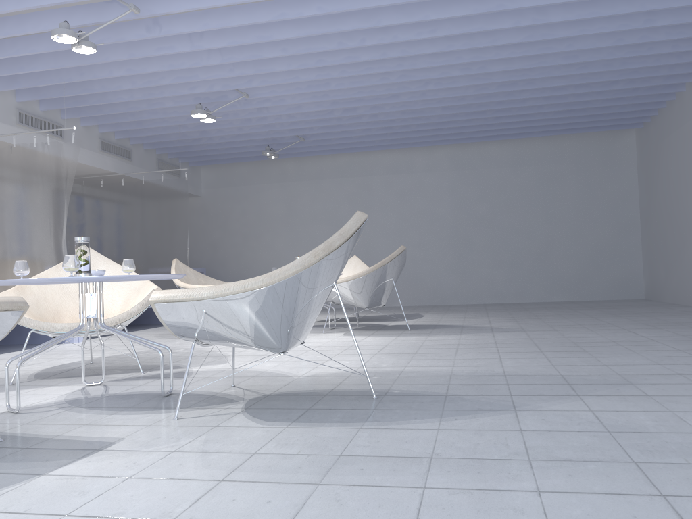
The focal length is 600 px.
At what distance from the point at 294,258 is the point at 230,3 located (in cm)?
606

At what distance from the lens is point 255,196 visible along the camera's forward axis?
10.2m

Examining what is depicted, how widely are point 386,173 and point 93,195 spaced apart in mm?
4414

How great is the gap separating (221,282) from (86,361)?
244 centimetres

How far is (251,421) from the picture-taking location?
209 cm

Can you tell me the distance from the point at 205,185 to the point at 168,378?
25.1ft

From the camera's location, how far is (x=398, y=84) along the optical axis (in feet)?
21.1

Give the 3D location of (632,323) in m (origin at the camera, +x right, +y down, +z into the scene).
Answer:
(2.45, 0.55, 5.14)

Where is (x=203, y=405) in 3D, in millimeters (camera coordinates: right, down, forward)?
(-571, 585, 2395)

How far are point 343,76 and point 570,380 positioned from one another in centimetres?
410

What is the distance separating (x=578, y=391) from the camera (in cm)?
238

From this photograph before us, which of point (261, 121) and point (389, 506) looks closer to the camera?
point (389, 506)

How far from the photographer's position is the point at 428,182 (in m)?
9.58

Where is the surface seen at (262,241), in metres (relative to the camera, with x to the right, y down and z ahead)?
(-1.41, -0.30, 10.15)

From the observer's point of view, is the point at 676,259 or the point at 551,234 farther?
the point at 551,234

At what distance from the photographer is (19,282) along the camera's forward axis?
233cm

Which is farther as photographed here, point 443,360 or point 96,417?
point 443,360

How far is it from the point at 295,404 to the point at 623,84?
5918mm

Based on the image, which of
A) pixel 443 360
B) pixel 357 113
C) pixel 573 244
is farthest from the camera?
pixel 573 244

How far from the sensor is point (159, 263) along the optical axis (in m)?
7.74

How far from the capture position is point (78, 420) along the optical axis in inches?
87.3

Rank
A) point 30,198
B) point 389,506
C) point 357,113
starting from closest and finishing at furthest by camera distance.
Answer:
point 389,506
point 30,198
point 357,113

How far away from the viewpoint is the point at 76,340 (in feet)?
17.8
